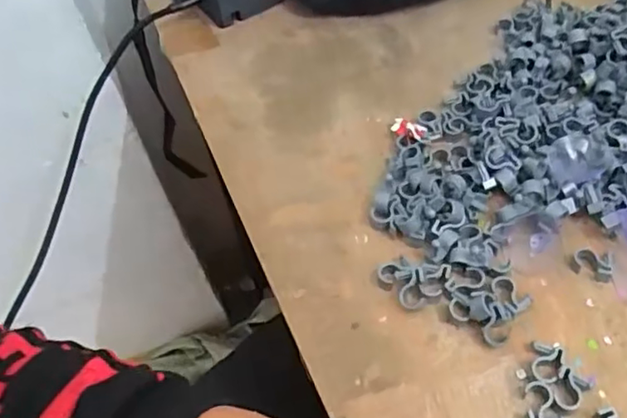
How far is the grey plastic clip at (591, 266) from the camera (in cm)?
37.7
